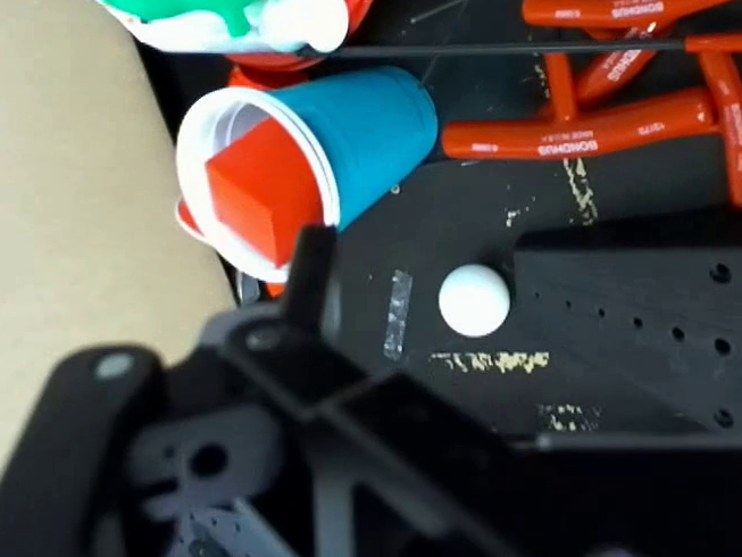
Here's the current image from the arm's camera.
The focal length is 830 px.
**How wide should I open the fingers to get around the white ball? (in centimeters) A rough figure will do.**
4 centimeters

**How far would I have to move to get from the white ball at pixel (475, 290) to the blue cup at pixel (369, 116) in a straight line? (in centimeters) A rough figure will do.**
12 centimeters

